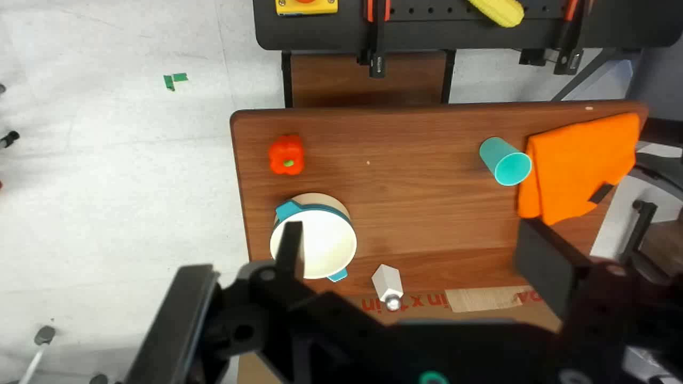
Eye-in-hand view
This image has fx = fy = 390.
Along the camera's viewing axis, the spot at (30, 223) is 1.462 m out.
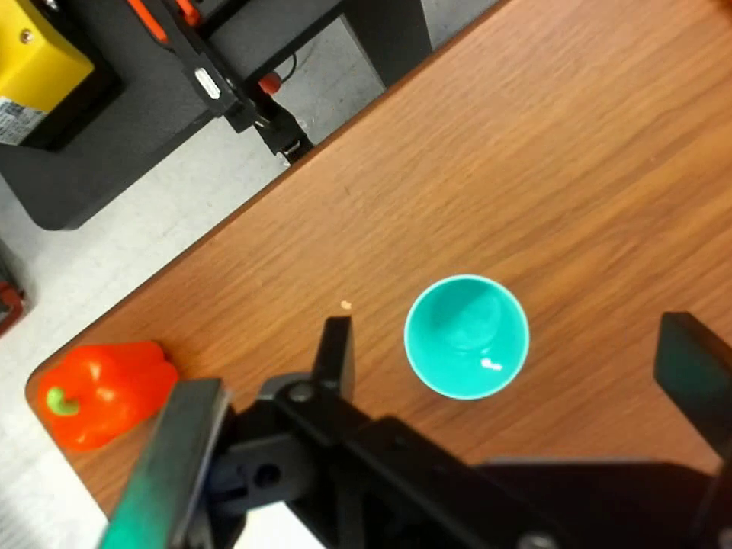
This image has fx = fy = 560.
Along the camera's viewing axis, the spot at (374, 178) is 0.302 m out.
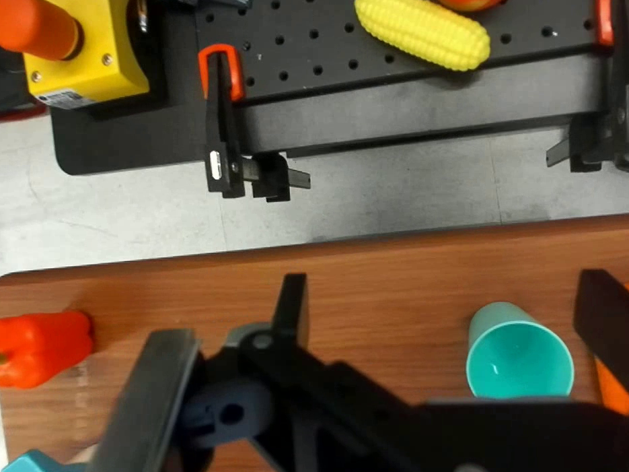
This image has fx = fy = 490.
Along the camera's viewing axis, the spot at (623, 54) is 0.301 m out.
